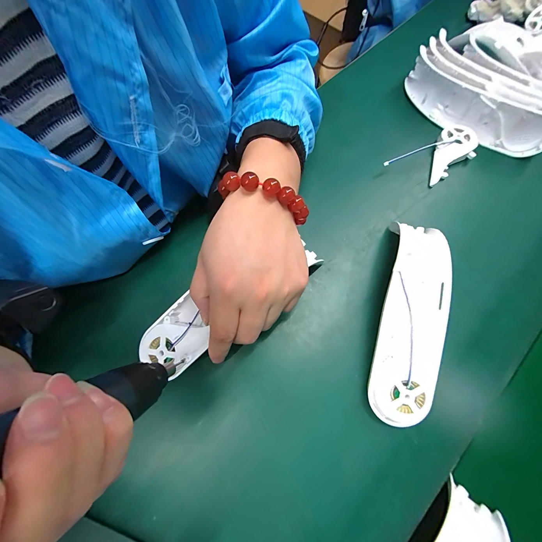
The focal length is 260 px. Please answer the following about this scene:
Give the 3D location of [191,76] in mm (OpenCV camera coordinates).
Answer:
(-57, -138, 186)

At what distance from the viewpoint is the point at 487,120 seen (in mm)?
335

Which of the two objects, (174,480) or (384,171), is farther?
(384,171)

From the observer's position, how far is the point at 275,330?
26.6 centimetres

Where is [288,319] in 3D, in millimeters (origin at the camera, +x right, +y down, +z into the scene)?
(18, 50, 270)

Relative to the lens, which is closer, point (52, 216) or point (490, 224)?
point (52, 216)

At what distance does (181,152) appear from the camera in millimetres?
232

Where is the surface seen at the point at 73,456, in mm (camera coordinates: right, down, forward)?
(-71, 66, 94)

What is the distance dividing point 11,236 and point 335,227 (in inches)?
11.58

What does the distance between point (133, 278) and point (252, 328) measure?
6.30 inches

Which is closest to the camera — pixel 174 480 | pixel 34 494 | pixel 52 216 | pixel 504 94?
pixel 34 494

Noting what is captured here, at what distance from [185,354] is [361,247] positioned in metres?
0.215

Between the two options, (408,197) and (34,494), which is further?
(408,197)

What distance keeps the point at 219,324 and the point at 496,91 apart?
42.7 cm

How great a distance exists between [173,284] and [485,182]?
403 millimetres

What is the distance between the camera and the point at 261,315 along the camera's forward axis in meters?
0.205

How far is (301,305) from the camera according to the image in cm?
27.5

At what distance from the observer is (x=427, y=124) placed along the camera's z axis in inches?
14.19

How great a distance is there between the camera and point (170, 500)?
216mm

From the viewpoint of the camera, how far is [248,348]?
0.263 metres

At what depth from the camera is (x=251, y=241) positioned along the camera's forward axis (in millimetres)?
194

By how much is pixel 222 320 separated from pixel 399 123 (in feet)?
1.190

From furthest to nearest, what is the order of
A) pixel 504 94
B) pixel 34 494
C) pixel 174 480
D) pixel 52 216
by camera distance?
pixel 504 94
pixel 174 480
pixel 52 216
pixel 34 494
